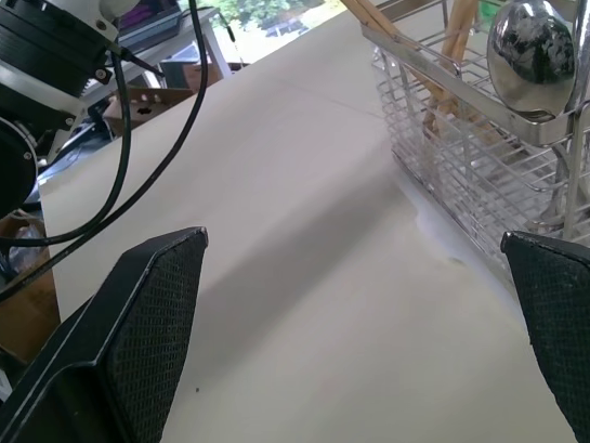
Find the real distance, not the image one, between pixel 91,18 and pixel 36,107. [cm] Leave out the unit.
5.9
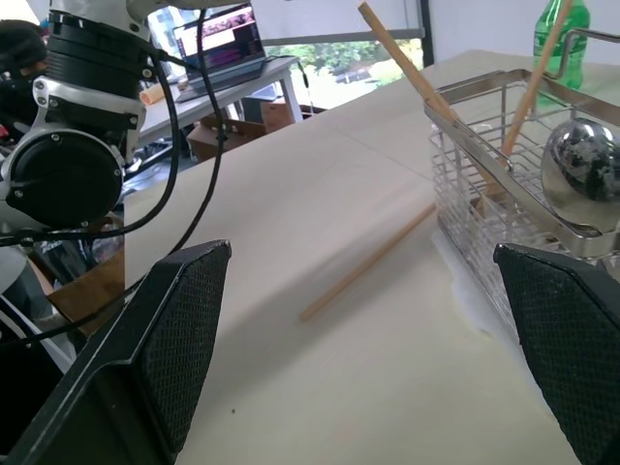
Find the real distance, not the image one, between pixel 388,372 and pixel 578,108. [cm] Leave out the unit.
21.5
